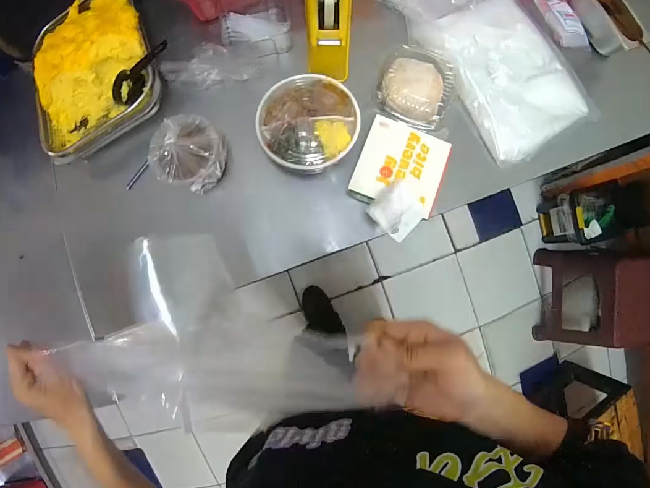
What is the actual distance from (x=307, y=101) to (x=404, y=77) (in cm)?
13.4

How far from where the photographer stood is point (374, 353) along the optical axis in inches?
9.79

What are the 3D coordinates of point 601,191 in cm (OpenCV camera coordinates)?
(99.2, -18.9, 109.6)

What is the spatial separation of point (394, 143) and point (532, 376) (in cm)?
132.2

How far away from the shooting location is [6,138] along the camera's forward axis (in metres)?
0.511

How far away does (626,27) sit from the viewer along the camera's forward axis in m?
0.444

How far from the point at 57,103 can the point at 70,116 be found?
0.119 feet

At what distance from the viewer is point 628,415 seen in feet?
2.881

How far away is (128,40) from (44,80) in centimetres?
15.9

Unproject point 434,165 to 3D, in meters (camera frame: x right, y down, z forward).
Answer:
(0.139, -0.099, 0.463)

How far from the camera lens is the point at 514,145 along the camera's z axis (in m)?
0.497

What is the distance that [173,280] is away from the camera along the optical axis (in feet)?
0.961

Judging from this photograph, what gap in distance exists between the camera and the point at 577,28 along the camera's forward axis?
50.2 centimetres

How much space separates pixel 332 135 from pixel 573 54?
499 millimetres

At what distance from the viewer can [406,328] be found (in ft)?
0.868

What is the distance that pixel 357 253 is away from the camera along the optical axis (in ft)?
4.395

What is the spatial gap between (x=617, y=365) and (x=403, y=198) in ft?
5.177

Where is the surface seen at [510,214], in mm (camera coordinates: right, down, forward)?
(712, -112, 1339)
